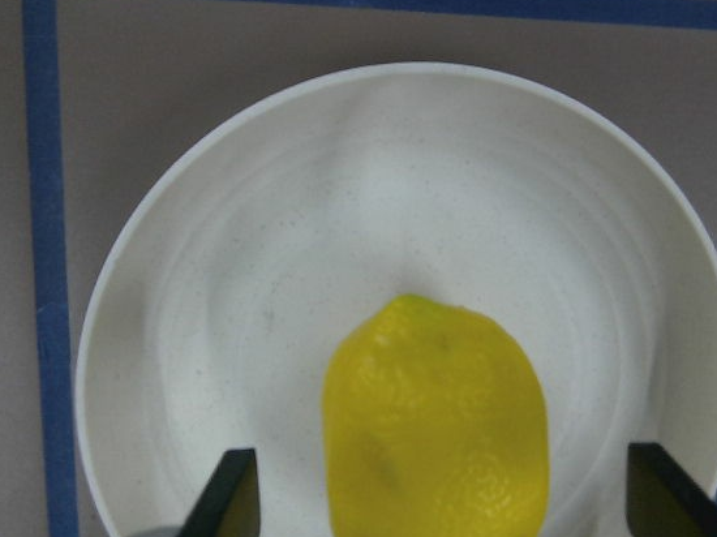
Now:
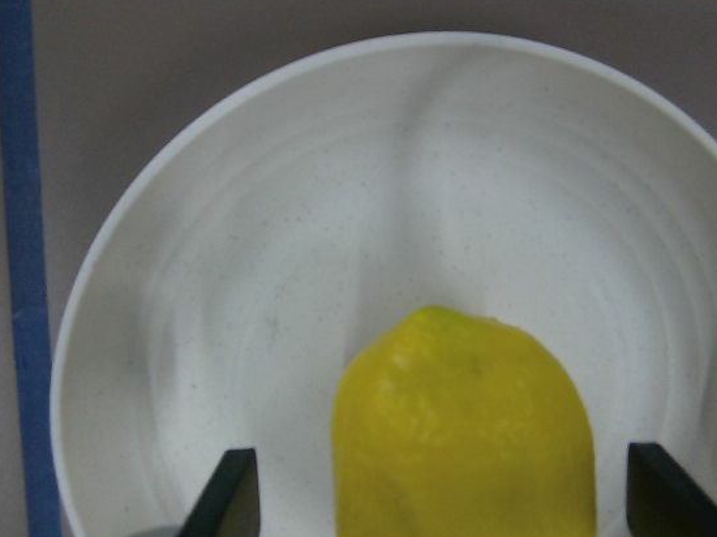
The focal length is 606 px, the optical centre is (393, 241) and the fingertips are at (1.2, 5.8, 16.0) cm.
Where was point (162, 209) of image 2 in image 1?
[173, 215]
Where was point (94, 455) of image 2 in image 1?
[112, 433]
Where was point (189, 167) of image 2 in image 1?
[198, 178]
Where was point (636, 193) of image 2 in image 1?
[587, 200]
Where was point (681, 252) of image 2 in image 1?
[627, 251]
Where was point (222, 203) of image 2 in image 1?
[225, 210]
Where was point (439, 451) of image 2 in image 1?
[413, 412]
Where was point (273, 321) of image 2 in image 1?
[269, 313]
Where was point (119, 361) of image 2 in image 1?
[134, 350]
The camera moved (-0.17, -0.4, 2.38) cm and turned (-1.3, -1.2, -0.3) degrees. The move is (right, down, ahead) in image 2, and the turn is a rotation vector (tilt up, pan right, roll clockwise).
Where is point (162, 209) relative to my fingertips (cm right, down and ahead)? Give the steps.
Match in image 1: (173, 215)
Lens distortion: small
With the camera's turn undone = (173, 215) rotated by (1.3, 1.2, 0.3) degrees = (187, 200)
Shift in x = 187 - 162 = 25 px
Pixels from centre = 187 - 393 = -206 px
Depth = (focal length * move right - pixels from centre * move ahead) / shift = (606 * (-0.17) - (-206) * 2.38) / 25 = (-103.02 - (-490.28)) / 25 = 387.26 / 25 = 15.5 cm
Right of the camera = (x - centre x) * depth / focal length = (162 - 393) * 15.5 / 606 = -5.9 cm
Down from the camera = (y - centre y) * depth / focal length = (209 - 241) * 15.5 / 606 = -0.8 cm
From the fingertips = (right, down, depth) - fingertips = (-5.9, -0.8, 15.5) - (1.2, 5.8, 16.0) = (-7.1, -6.6, -0.5) cm
Is that point where the fingertips would close? no
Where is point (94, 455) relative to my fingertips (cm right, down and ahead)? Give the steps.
Match in image 1: (112, 433)
Lens distortion: small
With the camera's turn undone = (112, 433) rotated by (1.3, 1.2, 0.3) degrees = (128, 415)
Shift in y = 415 - 455 = -40 px
Pixels from centre = 415 - 241 = 174 px
Depth = (focal length * move down - pixels from centre * move ahead) / shift = (606 * (-0.4) - 174 * 2.38) / (-40) = (-242.4 - 414.12) / (-40) = -656.52 / (-40) = 16.4 cm
Right of the camera = (x - centre x) * depth / focal length = (94 - 393) * 16.4 / 606 = -8.1 cm
Down from the camera = (y - centre y) * depth / focal length = (455 - 241) * 16.4 / 606 = 5.8 cm
From the fingertips = (right, down, depth) - fingertips = (-8.1, 5.8, 16.4) - (1.2, 5.8, 16.0) = (-9.3, 0.0, 0.4) cm
Is that point where the fingertips would close? no
